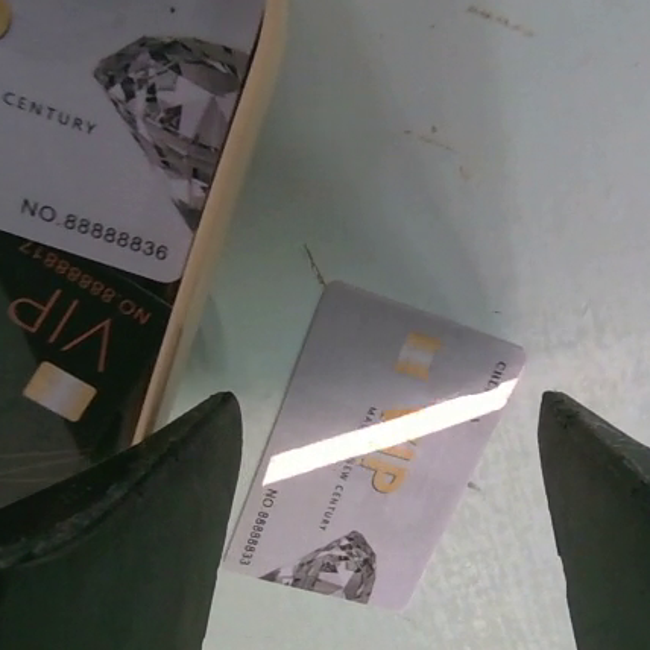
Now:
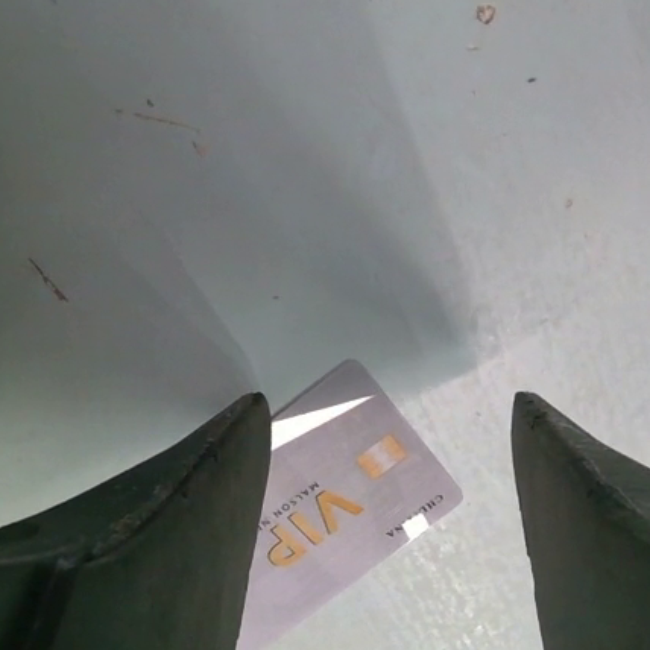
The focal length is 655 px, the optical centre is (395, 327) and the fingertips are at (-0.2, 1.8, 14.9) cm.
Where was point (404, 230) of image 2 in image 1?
[620, 271]
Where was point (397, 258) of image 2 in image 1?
[608, 295]
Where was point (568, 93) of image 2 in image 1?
out of view
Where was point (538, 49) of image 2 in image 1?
out of view
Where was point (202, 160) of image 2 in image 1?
[466, 183]
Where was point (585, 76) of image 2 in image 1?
out of view
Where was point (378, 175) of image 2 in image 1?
[609, 218]
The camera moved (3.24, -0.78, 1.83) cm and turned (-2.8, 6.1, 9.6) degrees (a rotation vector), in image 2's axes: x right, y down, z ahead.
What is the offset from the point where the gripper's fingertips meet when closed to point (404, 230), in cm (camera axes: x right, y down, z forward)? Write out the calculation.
In image 1: (620, 271)
Lens distortion: small
Corrected for the turn = (620, 271) rotated by (2.8, -6.1, -9.6) degrees = (531, 211)
Shift in x = 531 − 404 = 127 px
Pixels from centre = 531 − 395 = 136 px
Depth = (focal length × move right − pixels from centre × move ahead) / shift = (655 × 3.24 − 136 × 1.83) / 127 = (2122.2 − 248.88) / 127 = 1873.32 / 127 = 14.8 cm
Right of the camera = (x − centre x) × depth / focal length = (404 − 395) × 14.8 / 655 = 0.2 cm
Down from the camera = (y − centre y) × depth / focal length = (230 − 327) × 14.8 / 655 = -2.2 cm
Offset = (right, down, depth) − fingertips = (0.2, -2.2, 14.8) − (-0.2, 1.8, 14.9) = (0.4, -4.0, -0.1) cm
Would closing now pinch that exact spot? no
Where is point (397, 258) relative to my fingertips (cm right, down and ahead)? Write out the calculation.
In image 1: (608, 295)
Lens distortion: small
Corrected for the turn = (608, 295) rotated by (2.8, -6.1, -9.6) degrees = (524, 236)
Shift in x = 524 − 397 = 127 px
Pixels from centre = 524 − 395 = 129 px
Depth = (focal length × move right − pixels from centre × move ahead) / shift = (655 × 3.24 − 129 × 1.83) / 127 = (2122.2 − 236.07) / 127 = 1886.13 / 127 = 14.9 cm
Right of the camera = (x − centre x) × depth / focal length = (397 − 395) × 14.9 / 655 = 0.0 cm
Down from the camera = (y − centre y) × depth / focal length = (258 − 327) × 14.9 / 655 = -1.6 cm
Offset = (right, down, depth) − fingertips = (0.0, -1.6, 14.9) − (-0.2, 1.8, 14.9) = (0.2, -3.4, 0.0) cm
Would closing now pinch that exact spot? no
